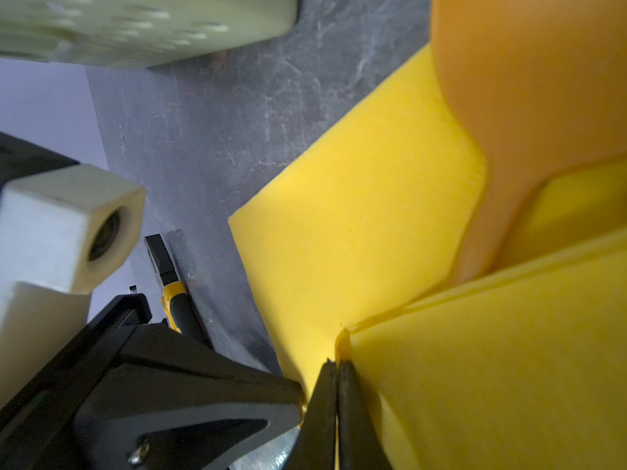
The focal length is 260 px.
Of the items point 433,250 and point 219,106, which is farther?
point 219,106

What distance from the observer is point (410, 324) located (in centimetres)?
7.0

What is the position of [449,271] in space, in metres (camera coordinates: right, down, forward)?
(0.033, 0.008, 0.061)

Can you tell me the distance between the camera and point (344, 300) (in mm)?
92

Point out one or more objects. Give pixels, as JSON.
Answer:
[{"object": "orange utensils", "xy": [546, 89]}]

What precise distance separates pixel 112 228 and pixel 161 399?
6.5cm

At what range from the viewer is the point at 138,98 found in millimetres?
229

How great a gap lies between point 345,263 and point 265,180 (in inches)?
2.04

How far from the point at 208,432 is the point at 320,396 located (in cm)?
9.3

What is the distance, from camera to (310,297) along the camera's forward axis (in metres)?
0.107

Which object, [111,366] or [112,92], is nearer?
[111,366]

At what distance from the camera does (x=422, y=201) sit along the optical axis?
6.2 cm

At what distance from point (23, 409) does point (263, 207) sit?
105mm

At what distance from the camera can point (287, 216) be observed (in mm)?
106

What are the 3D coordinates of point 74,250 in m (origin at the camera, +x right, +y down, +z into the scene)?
(-0.065, 0.004, 0.079)

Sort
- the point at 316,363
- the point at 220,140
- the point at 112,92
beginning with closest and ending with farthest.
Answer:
the point at 316,363
the point at 220,140
the point at 112,92

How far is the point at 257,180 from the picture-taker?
120mm

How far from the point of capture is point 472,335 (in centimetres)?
5.7
